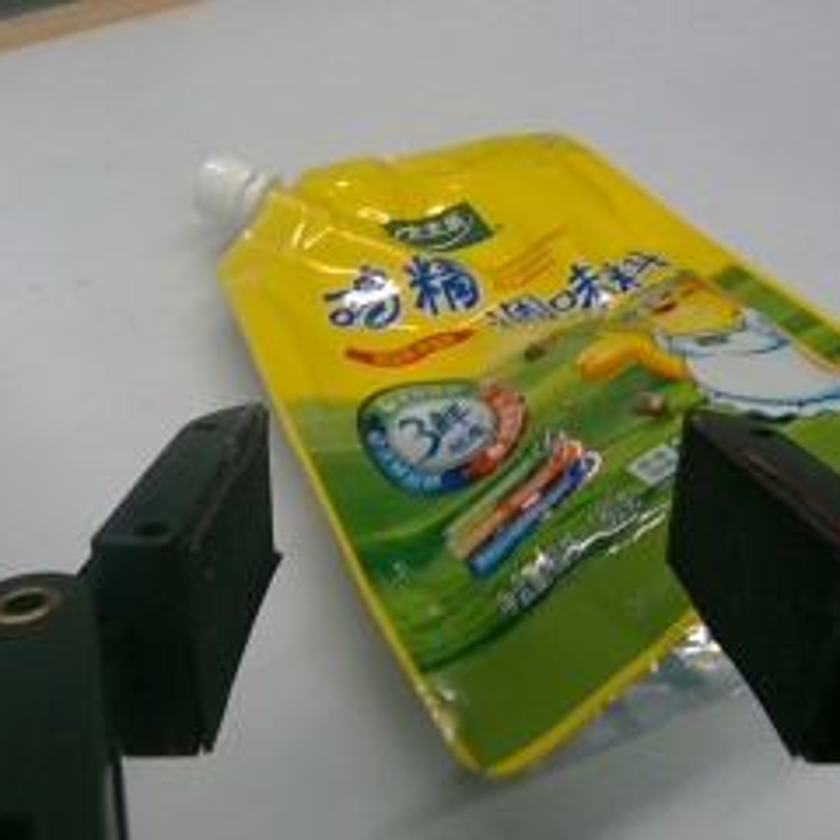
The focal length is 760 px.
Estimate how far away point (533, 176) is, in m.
0.258
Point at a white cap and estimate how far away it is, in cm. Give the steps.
Pixel: (232, 190)
Opposite edges: (220, 226), (245, 164)
Apparent size = sqrt((245 - 220)^2 + (226 - 164)^2) = 67 px
True size ≈ 2.0 cm
Depth = focal length * true size / apparent size = 760 * 2.0 / 67 = 22.7 cm
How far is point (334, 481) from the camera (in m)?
0.162
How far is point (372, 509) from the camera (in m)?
0.160
